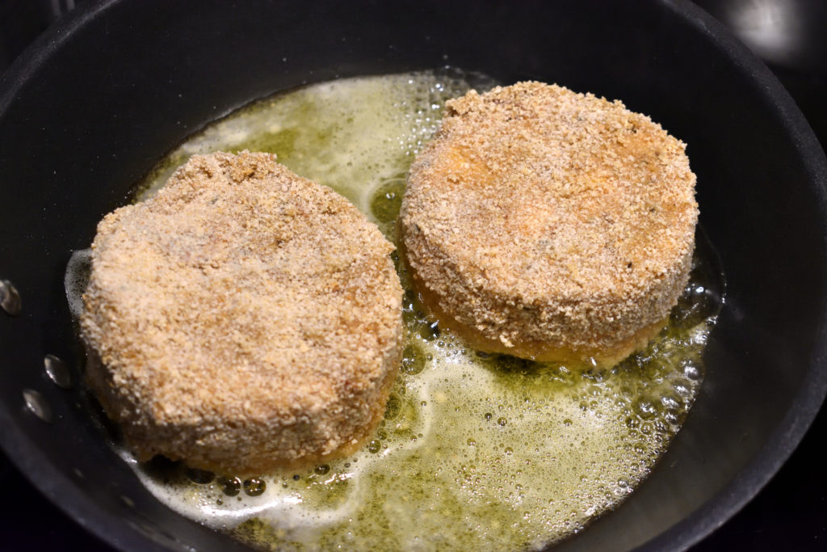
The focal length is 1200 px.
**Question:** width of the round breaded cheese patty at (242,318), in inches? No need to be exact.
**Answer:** 4 inches

